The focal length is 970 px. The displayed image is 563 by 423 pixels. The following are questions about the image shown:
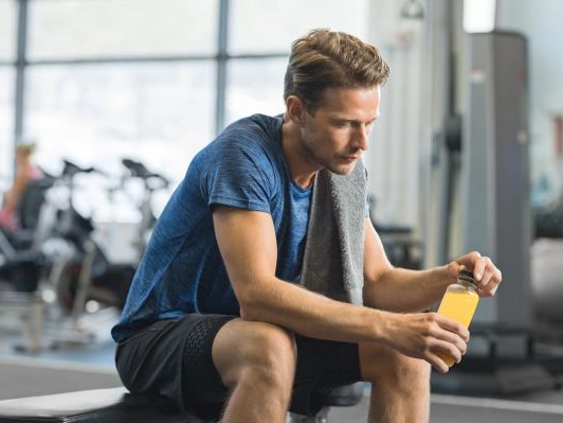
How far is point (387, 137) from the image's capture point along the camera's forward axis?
6.97m

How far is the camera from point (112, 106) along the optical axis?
8458 millimetres

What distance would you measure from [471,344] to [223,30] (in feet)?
15.6

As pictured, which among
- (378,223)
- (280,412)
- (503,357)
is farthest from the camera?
(378,223)

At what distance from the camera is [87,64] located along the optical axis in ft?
27.7

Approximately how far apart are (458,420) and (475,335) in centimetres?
71

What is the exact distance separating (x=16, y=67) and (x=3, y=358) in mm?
4792

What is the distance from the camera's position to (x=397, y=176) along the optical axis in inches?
271

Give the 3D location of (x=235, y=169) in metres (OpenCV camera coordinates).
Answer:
(-0.08, -0.07, 1.59)

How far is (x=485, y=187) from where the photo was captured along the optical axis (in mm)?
3906

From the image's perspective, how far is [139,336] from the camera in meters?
1.73

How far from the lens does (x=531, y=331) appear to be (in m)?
3.95

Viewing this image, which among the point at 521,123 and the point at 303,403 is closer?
the point at 303,403

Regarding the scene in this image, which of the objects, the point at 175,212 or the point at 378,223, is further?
the point at 378,223

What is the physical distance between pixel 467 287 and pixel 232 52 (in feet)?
21.5

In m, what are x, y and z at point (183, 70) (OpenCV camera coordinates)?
(-0.82, -1.18, 8.16)

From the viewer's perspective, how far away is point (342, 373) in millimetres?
1674

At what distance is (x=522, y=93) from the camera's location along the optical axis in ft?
12.9

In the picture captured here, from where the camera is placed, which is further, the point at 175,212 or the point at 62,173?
the point at 62,173

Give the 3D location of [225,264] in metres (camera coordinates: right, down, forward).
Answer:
(-0.09, 0.09, 1.58)

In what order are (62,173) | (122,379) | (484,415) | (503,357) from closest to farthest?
(122,379) → (484,415) → (503,357) → (62,173)

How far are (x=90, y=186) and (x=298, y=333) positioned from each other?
5886mm

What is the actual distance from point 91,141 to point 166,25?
121cm
